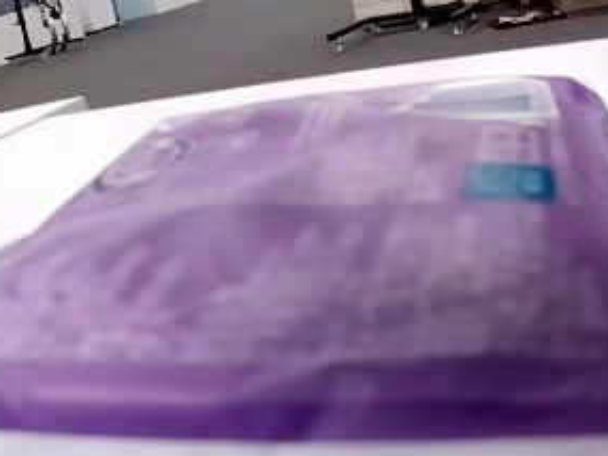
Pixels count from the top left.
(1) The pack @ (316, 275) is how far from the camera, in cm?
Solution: about 7.8 cm
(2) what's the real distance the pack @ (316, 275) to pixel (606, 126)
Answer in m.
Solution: about 0.067 m
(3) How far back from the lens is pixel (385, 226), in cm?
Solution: about 8.6 cm
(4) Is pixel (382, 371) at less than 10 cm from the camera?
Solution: yes
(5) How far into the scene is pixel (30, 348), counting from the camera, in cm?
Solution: about 7.5 cm
